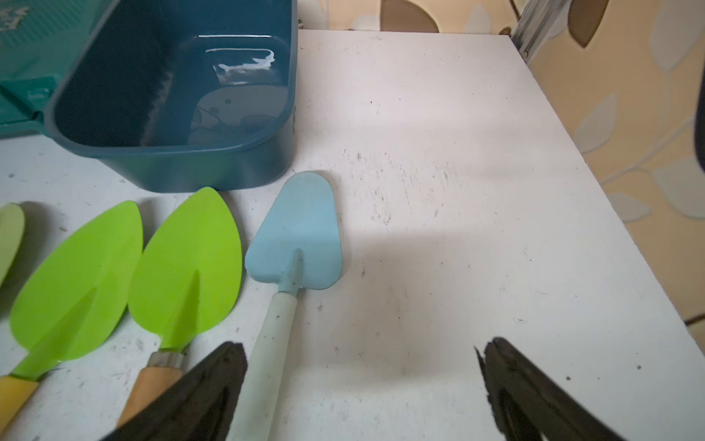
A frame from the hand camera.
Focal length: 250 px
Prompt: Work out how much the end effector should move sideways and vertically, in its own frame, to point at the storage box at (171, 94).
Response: Left: 20.9cm, up: 7.8cm

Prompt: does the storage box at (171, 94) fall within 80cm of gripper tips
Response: Yes

